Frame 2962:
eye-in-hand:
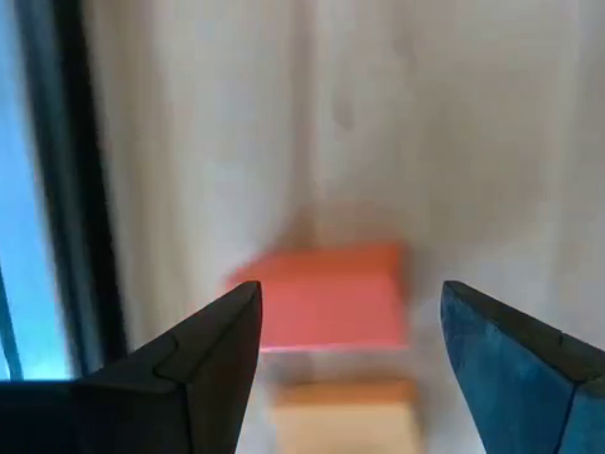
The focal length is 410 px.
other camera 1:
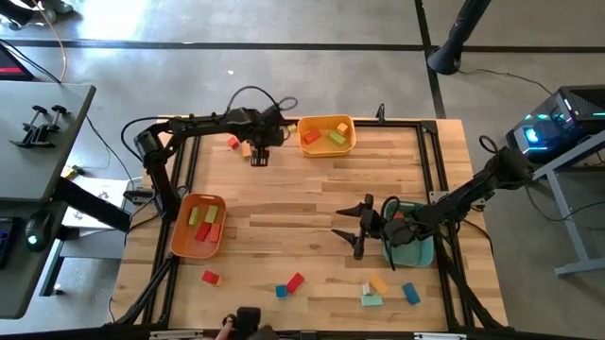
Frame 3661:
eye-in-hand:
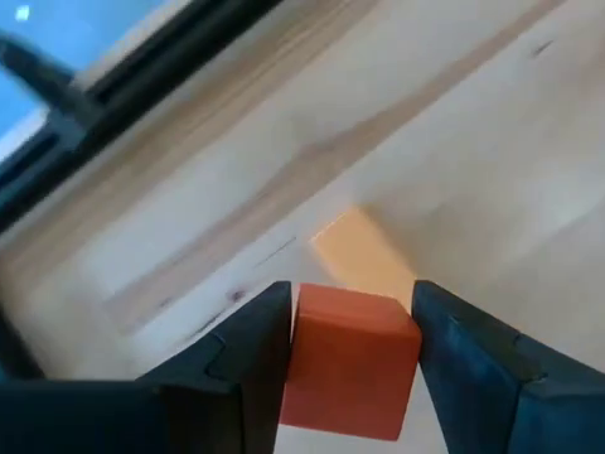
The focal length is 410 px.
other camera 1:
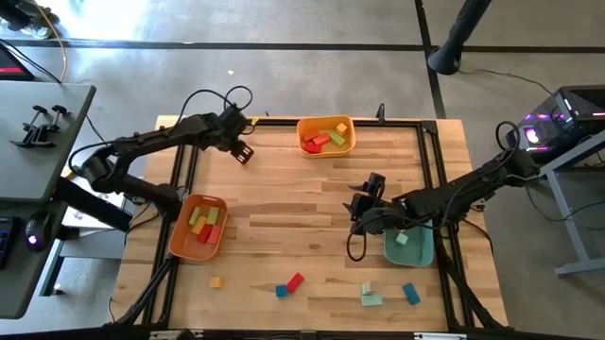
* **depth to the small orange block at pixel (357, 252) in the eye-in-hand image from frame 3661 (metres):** 0.198
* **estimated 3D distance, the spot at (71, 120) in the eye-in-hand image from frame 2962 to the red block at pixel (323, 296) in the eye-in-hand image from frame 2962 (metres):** 0.131
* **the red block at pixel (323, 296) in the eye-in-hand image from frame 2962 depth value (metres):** 0.145
